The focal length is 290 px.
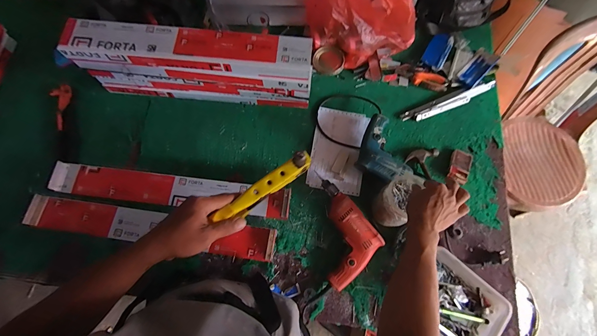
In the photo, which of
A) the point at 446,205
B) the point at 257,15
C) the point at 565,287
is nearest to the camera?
the point at 446,205

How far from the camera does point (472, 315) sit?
660mm

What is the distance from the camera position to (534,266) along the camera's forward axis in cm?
132.2

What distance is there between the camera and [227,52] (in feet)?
2.18

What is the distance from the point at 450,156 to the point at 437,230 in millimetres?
358

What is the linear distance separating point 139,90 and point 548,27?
1.49 metres

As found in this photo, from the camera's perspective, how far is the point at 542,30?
1128 mm

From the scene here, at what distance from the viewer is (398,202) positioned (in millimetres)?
664

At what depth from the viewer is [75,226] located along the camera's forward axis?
67.7cm

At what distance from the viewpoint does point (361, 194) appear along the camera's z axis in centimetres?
76.4

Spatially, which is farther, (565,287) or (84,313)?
(565,287)

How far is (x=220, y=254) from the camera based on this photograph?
692 millimetres

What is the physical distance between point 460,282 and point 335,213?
0.35 m

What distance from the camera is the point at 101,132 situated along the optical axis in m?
0.77

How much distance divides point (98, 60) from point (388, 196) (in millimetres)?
740

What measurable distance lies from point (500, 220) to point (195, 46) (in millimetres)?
884

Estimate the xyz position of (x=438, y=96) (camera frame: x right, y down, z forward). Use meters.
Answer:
(0.419, -0.214, 0.858)

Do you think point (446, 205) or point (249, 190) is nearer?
point (249, 190)

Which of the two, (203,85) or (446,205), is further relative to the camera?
(203,85)

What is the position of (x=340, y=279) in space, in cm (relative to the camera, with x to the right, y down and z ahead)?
(9.8, 26.1, 67.3)

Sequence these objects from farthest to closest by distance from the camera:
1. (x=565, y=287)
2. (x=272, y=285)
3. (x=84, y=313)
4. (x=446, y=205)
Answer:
(x=565, y=287) > (x=272, y=285) > (x=446, y=205) > (x=84, y=313)

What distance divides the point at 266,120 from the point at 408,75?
0.45 m

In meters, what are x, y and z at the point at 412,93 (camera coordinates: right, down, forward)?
(0.341, -0.222, 0.859)
